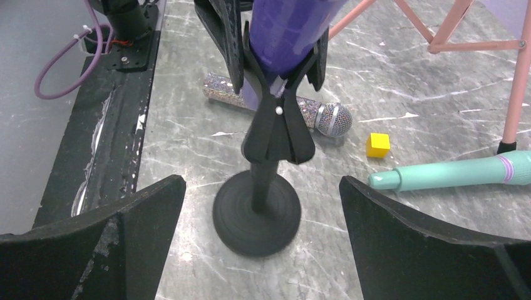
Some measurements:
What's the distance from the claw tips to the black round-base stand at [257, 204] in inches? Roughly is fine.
approx. 7 inches

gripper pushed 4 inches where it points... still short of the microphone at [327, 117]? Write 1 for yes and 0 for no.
1

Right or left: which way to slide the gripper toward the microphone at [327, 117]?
right

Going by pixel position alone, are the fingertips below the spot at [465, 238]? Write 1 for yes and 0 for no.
0

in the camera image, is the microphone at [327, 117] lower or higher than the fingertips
higher

